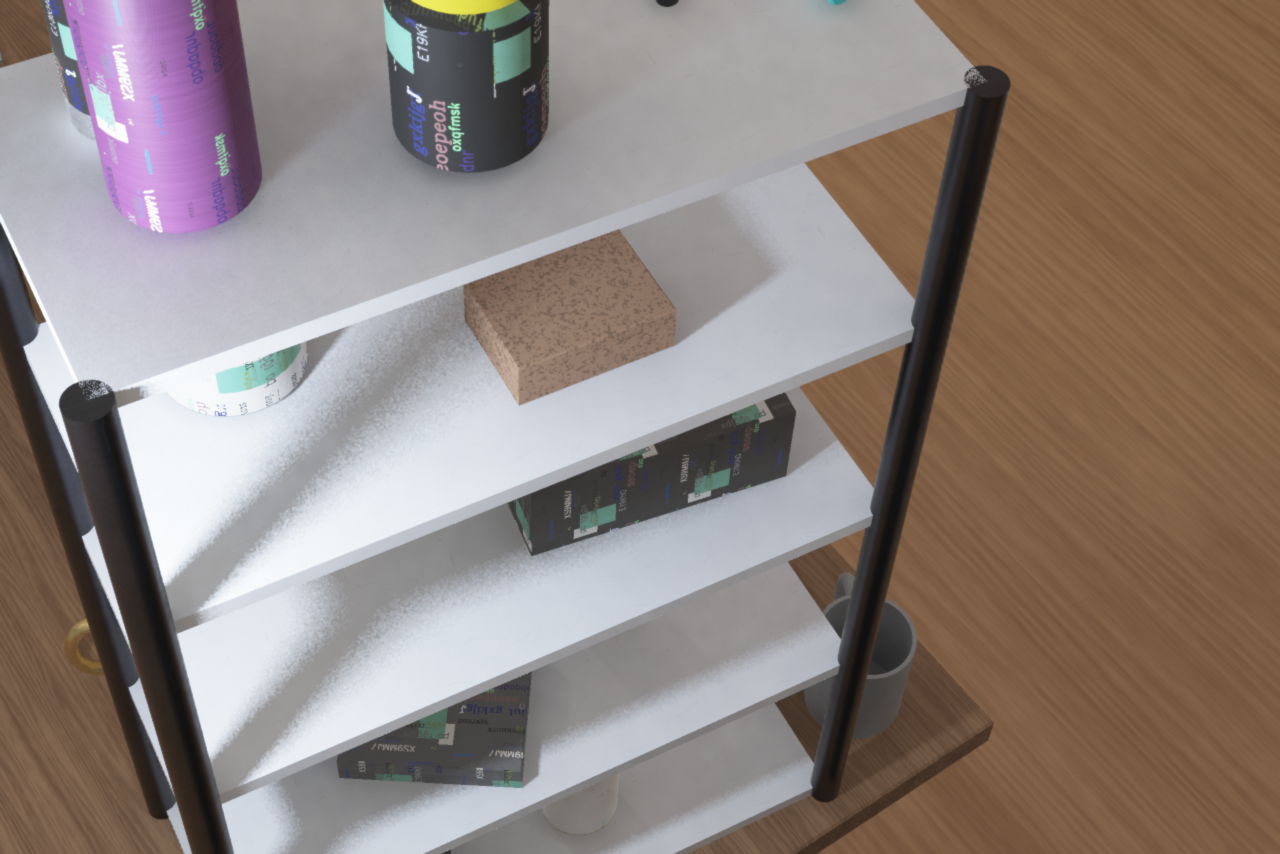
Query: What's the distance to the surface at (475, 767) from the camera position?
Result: 4.0 ft
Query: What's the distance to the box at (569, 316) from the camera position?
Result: 3.3 ft
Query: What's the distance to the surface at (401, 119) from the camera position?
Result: 2.8 ft
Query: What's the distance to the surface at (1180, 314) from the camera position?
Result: 9.3 ft
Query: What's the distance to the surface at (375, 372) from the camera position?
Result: 3.3 ft
